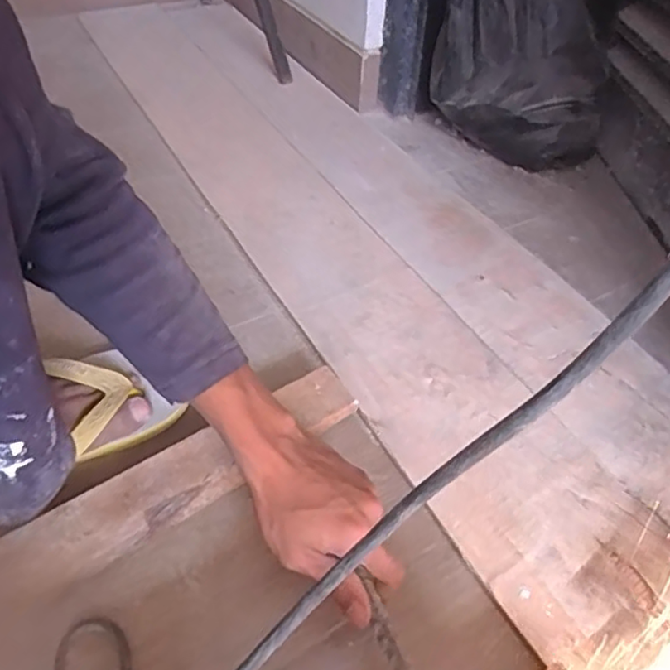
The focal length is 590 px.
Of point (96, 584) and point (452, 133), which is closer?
point (96, 584)

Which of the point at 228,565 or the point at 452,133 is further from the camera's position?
the point at 452,133

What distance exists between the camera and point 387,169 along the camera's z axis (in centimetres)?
81.6

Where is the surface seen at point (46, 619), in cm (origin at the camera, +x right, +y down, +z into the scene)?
(-19.3, 19.0, 41.9)

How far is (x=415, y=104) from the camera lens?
93.3cm

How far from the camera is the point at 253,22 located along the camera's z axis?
3.879 ft

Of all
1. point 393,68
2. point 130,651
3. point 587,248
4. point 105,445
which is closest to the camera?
point 130,651

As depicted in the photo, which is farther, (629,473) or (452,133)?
(452,133)

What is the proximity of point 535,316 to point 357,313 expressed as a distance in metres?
0.189

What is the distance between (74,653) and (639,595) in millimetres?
387

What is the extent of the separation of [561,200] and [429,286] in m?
0.287

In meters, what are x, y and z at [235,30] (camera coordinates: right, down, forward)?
(-0.203, -0.626, 1.186)

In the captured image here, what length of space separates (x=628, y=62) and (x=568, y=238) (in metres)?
0.309

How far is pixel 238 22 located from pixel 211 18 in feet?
0.205

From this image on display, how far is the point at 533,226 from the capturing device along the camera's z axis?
758 millimetres

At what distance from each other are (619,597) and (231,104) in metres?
0.860

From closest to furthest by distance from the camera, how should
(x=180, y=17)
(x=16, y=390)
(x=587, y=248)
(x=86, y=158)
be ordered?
(x=16, y=390)
(x=86, y=158)
(x=587, y=248)
(x=180, y=17)

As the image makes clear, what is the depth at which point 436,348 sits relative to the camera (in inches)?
22.98

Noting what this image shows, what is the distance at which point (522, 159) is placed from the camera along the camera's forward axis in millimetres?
837

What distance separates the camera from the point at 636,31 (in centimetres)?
81.0

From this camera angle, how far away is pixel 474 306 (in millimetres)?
629

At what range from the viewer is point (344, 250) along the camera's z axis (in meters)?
0.689

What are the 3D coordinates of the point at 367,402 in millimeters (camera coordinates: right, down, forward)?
(30, 61, 540)
